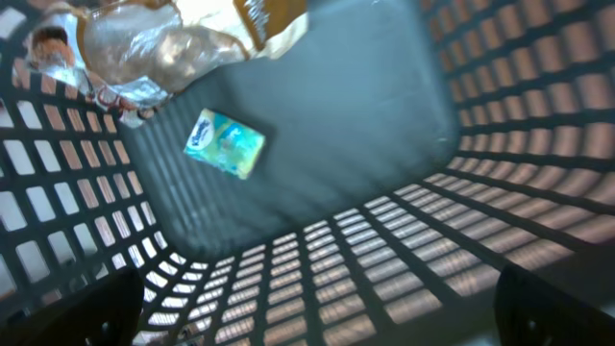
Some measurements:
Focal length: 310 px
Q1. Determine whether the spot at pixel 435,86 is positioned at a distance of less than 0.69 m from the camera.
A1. Yep.

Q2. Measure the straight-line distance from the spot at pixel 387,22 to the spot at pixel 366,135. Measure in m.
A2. Close to 0.133 m.

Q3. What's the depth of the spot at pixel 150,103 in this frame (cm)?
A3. Close to 31.9 cm.

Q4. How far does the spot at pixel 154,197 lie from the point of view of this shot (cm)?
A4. That's 34.9 cm.

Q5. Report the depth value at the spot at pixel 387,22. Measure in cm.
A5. The camera is 36.1 cm from the spot at pixel 387,22.

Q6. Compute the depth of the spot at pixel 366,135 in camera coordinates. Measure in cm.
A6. About 36.5 cm from the camera.

